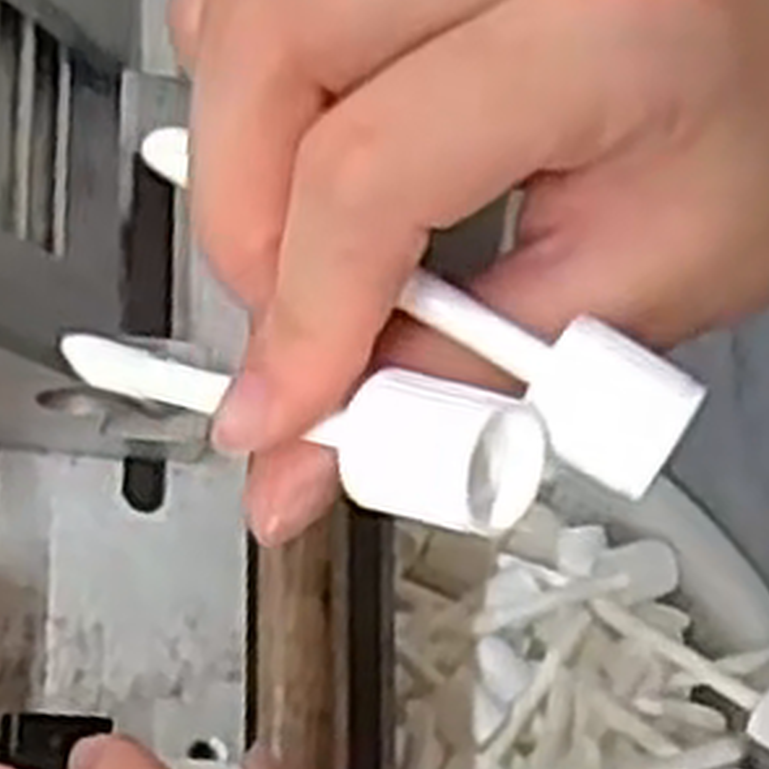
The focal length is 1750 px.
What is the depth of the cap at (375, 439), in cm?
24.1
